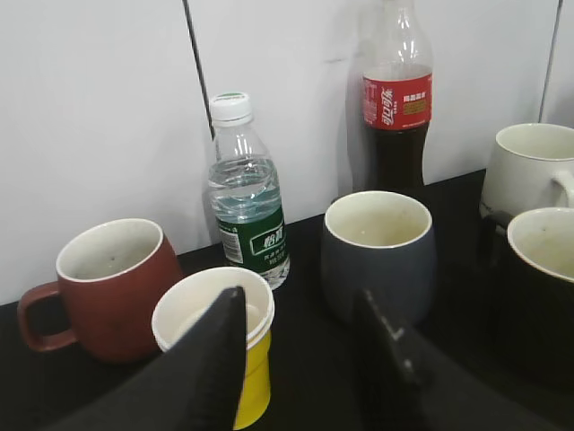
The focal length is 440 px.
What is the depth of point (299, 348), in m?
0.33
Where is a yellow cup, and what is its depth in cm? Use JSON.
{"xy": [186, 301], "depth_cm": 27.4}
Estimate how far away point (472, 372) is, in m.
0.30
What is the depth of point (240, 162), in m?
0.34
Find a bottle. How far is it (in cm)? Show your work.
Position in the image: (244, 180)
Edge pixels: (209, 196), (279, 187)
Size in pixels = sqrt((279 - 209)^2 + (196 - 187)^2) = 71 px
Physical size: about 5.6 cm
Distance = focal length * physical size / size in pixels = 440 * 5.6 / 71 = 34.7 cm
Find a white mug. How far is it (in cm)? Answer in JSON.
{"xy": [531, 166], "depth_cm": 37.9}
